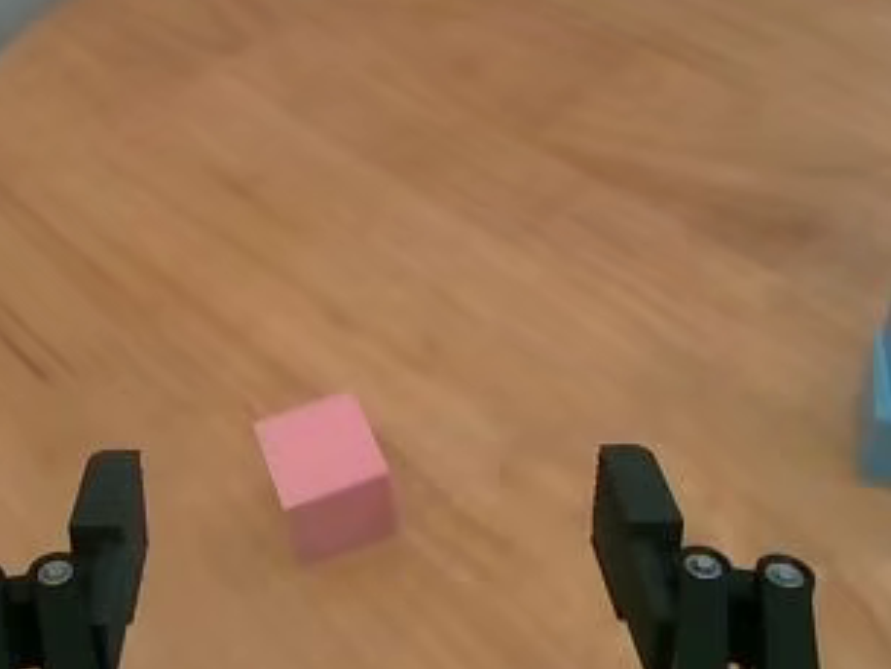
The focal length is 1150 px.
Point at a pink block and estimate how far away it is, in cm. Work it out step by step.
Pixel: (328, 468)
Endpoints: (307, 406), (354, 548)
Span in pixels = √((354 - 307)² + (548 - 406)²) = 150 px
True span ≈ 4.0 cm
Depth = focal length × true span / span in pixels = 1150 × 4.0 / 150 = 30.7 cm
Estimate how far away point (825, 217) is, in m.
0.38
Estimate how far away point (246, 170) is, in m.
0.44
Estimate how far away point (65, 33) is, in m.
0.53
